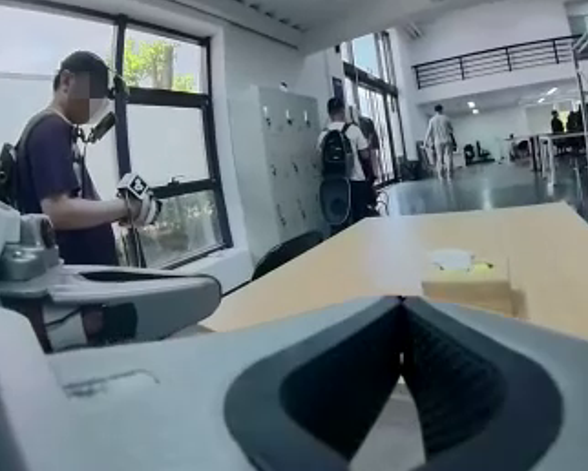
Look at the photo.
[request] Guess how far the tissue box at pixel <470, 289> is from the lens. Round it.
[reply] 0.4 metres
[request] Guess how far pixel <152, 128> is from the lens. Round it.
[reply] 2.2 metres
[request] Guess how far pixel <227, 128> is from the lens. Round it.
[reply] 2.5 metres
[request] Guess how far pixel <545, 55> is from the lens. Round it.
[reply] 2.3 metres
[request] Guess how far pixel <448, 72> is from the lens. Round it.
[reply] 3.5 metres
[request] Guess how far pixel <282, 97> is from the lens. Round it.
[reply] 2.3 metres
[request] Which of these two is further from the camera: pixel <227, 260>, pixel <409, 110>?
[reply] pixel <409, 110>
